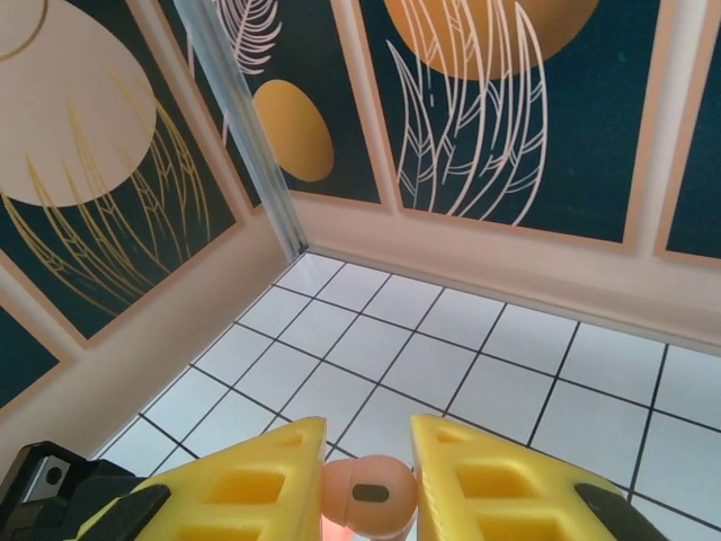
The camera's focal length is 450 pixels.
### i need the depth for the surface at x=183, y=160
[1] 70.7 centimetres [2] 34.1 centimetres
1

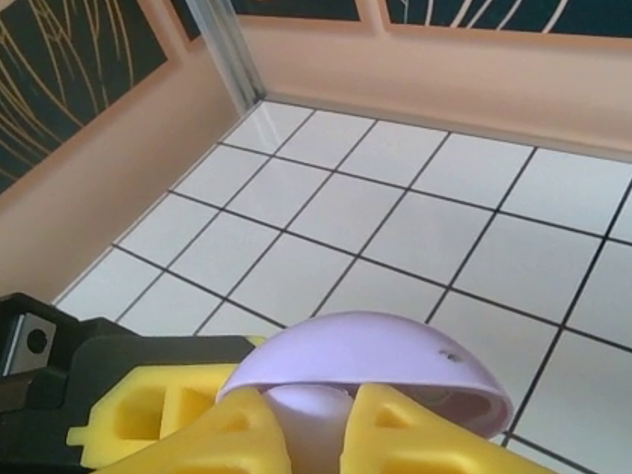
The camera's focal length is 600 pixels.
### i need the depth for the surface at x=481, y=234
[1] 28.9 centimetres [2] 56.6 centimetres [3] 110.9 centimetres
2

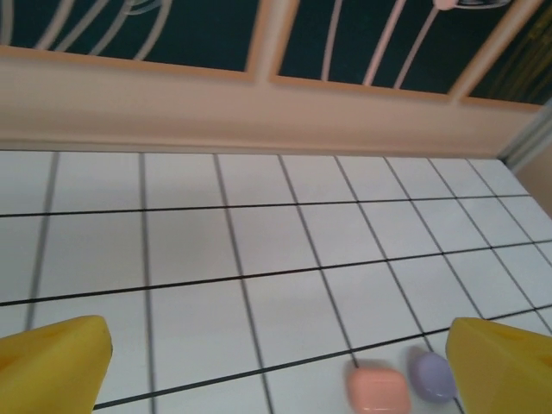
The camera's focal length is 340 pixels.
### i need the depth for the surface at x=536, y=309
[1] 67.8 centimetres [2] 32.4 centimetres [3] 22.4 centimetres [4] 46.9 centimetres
4

